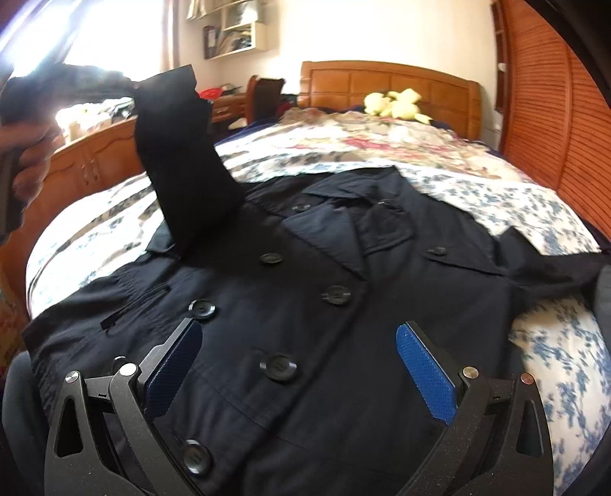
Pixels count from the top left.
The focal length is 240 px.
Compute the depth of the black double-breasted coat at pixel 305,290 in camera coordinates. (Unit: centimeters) Depth: 22.4cm.
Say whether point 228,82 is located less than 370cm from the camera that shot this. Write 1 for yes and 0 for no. 1
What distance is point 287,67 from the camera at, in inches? Roughly 61.5in.
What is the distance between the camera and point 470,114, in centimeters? 115.4cm, roughly.
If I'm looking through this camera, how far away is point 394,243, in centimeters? 28.9cm or so.
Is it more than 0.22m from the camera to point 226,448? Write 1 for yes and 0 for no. 0
